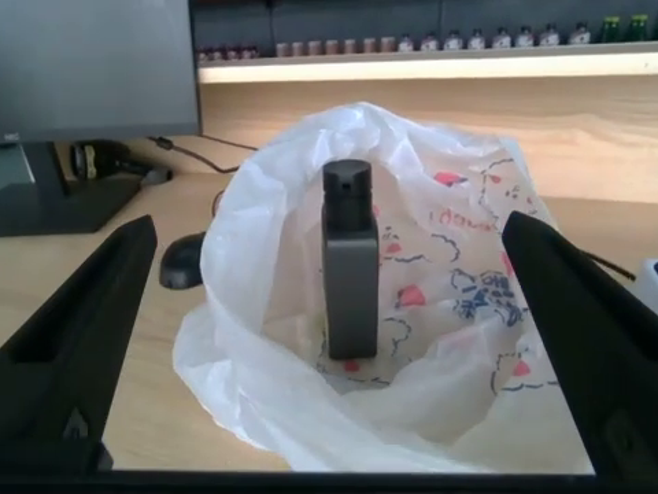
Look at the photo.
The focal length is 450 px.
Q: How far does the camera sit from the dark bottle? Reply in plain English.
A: From the lens, the dark bottle is about 28.8 centimeters away.
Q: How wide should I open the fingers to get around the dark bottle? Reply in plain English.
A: The dark bottle is approximately 3.5 centimeters in width.
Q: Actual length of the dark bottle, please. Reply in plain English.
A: The longest visible dimension of the dark bottle is 13.8 centimeters.
